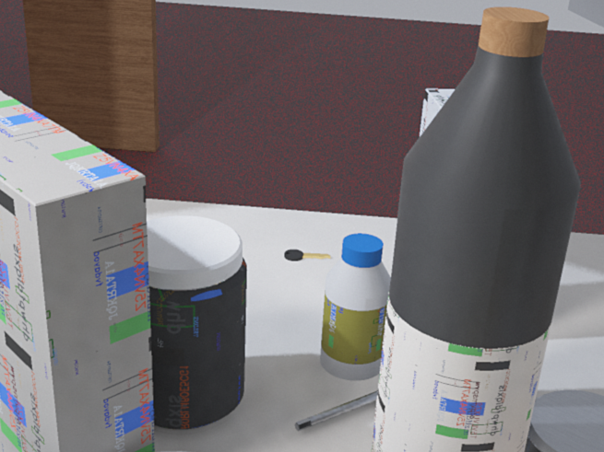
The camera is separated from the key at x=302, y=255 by 82.0 cm.
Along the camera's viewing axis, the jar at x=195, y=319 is 55.1 cm out.
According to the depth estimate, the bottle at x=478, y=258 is 40.6 cm from the camera.
